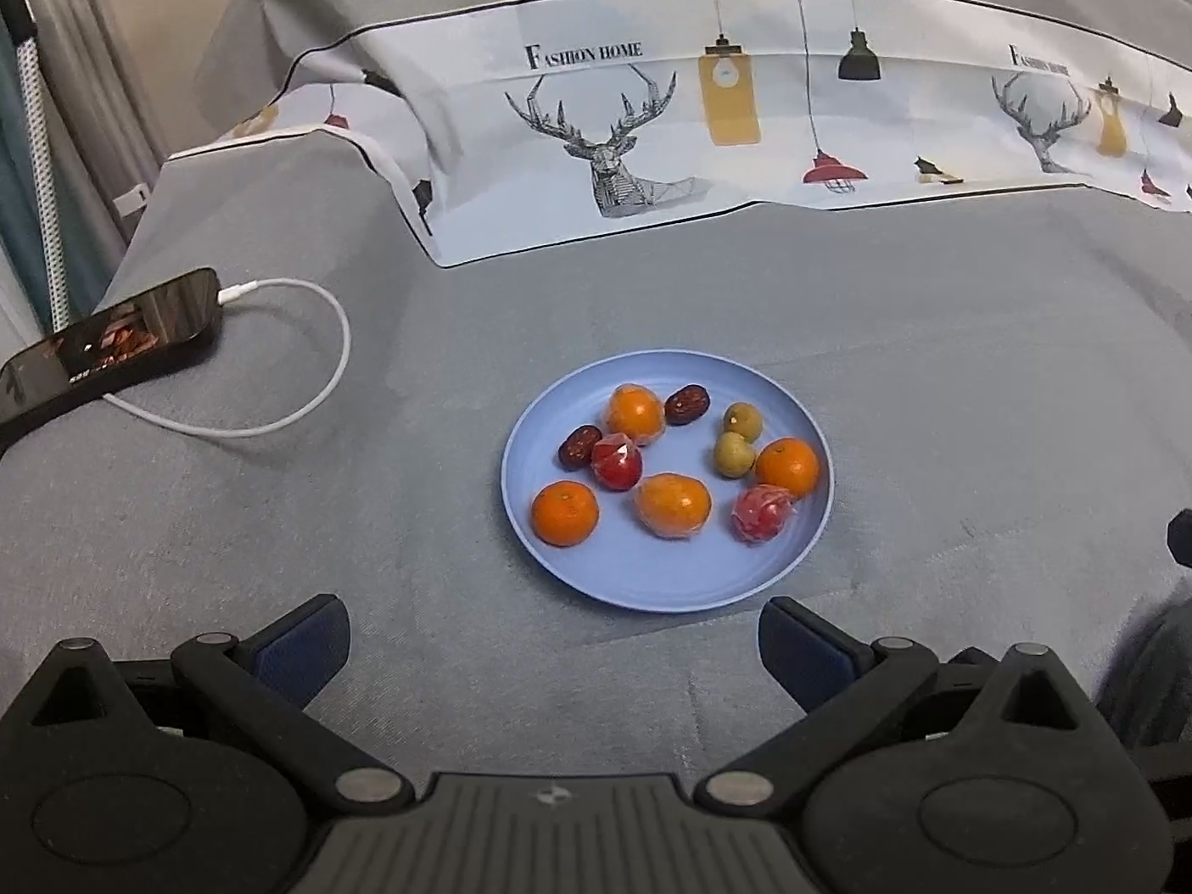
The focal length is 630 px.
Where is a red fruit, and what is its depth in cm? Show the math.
Position in the image: (617, 462)
Endpoints: (604, 437), (630, 488)
Size in pixels = sqrt((630 - 604)^2 + (488 - 437)^2) = 57 px
Actual size ≈ 3.4 cm
Depth = focal length * actual size / size in pixels = 630 * 3.4 / 57 = 37.6 cm
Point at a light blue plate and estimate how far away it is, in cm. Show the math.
Position in the image: (626, 566)
Endpoints: (502, 471), (833, 491)
Size in pixels = sqrt((833 - 502)^2 + (491 - 471)^2) = 332 px
Actual size ≈ 19.6 cm
Depth = focal length * actual size / size in pixels = 630 * 19.6 / 332 = 37.2 cm
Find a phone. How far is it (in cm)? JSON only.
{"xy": [164, 328], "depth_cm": 27.5}
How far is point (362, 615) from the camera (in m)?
0.293
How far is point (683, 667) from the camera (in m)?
0.308
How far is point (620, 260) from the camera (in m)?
0.552
